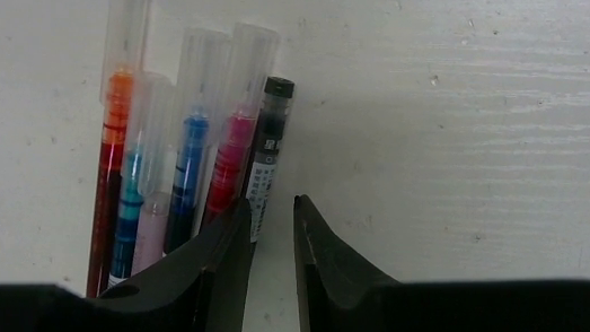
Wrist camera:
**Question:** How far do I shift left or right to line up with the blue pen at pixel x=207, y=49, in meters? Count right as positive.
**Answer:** -0.023

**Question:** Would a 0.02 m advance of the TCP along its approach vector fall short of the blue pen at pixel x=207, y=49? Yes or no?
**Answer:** Yes

